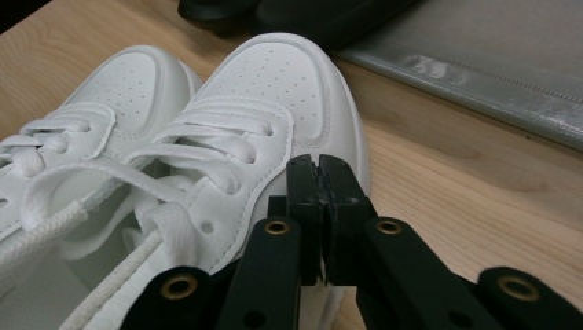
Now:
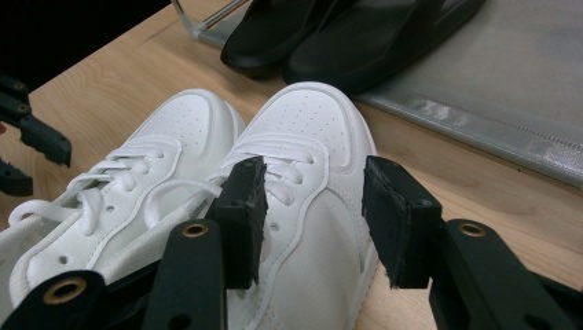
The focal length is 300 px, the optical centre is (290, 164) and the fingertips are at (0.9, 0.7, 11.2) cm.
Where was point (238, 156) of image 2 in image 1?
[174, 127]
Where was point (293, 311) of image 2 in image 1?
out of view
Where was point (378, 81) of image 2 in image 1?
[363, 34]
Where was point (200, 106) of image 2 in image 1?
[145, 66]
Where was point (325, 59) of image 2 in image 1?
[299, 6]
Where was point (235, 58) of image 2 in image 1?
[195, 9]
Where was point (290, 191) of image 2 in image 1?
[236, 174]
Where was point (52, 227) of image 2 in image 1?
out of view
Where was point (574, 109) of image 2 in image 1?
out of view
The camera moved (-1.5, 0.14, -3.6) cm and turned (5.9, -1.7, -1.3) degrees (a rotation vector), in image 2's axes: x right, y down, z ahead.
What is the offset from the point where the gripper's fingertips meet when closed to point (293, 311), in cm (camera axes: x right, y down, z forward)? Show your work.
In image 1: out of view, so can't triangulate
Depth ≈ 10.8 cm
Right of the camera = (x − centre x) × depth / focal length = (293 − 290) × 10.8 / 300 = 0.1 cm
Down from the camera = (y − centre y) × depth / focal length = (311 − 164) × 10.8 / 300 = 5.3 cm
Offset = (right, down, depth) − fingertips = (0.1, 5.3, 10.8) − (0.9, 0.7, 11.2) = (-0.8, 4.6, -0.4) cm
Would the fingertips close on that exact spot? no
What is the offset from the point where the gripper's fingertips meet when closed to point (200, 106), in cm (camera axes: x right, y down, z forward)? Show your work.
In image 1: (145, 66)
Lens distortion: small
Without the rotation = (145, 66) rotated by (-5.9, 1.7, 1.3) degrees = (161, 97)
Shift in x = 161 − 200 = -39 px
Pixels from centre = 161 − 290 = -129 px
Depth = (focal length × move right − pixels from centre × move ahead) / shift = (300 × (-1.5) − (-129) × (-3.6)) / (-39) = (-450 − 464.4) / (-39) = -914.4 / (-39) = 23.4 cm
Right of the camera = (x − centre x) × depth / focal length = (200 − 290) × 23.4 / 300 = -7.0 cm
Down from the camera = (y − centre y) × depth / focal length = (106 − 164) × 23.4 / 300 = -4.5 cm
Offset = (right, down, depth) − fingertips = (-7.0, -4.5, 23.4) − (0.9, 0.7, 11.2) = (-7.9, -5.2, 12.2) cm
Would the fingertips close on that exact spot? no
